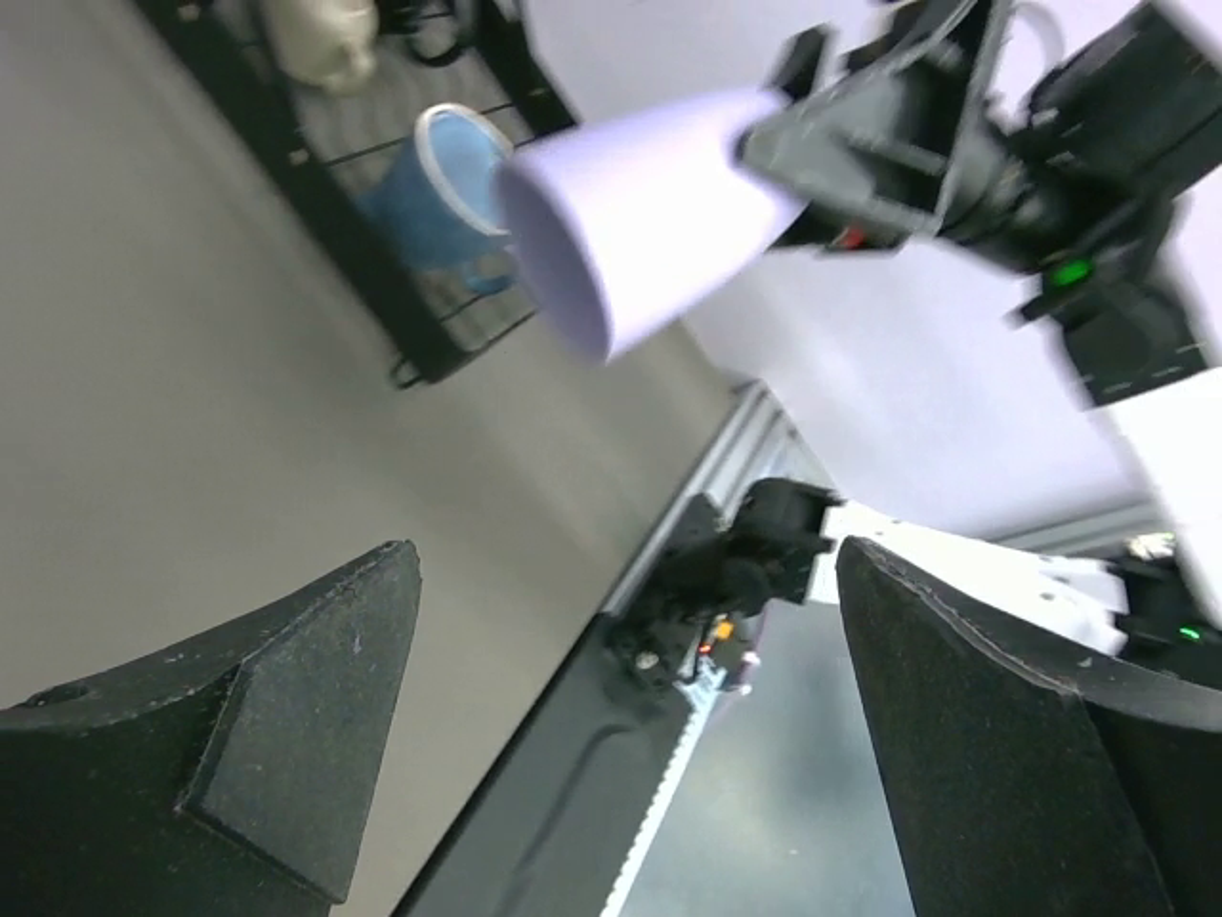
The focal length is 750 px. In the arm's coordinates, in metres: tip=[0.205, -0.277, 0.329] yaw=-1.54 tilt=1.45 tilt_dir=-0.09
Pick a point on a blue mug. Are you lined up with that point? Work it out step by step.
Blue mug: pixel (434, 205)
Going straight down, the gripper lands at: (177, 747)
Error right in the picture ≈ 0.031 m
Error up in the picture ≈ 0.307 m
Picture right, in the arm's axes = (cos(yaw), sin(yaw)) = (cos(-1.54), sin(-1.54)) = (0.031, -1.000)
Picture up, in the arm's axes = (-sin(yaw), cos(yaw)) = (1.000, 0.031)
Move = error right * picture right + error up * picture up = 0.031 * (0.031, -1.000) + 0.307 * (1.000, 0.031) = (0.308, -0.021) m
New position = tip + move = (0.205, -0.277) + (0.308, -0.021) = (0.513, -0.298) m
Distance to move = sqrt(0.308^2 + (-0.021)^2) = 0.309 m
Lined up (within 0.02 m)? 0.309 >= 0.02, so no
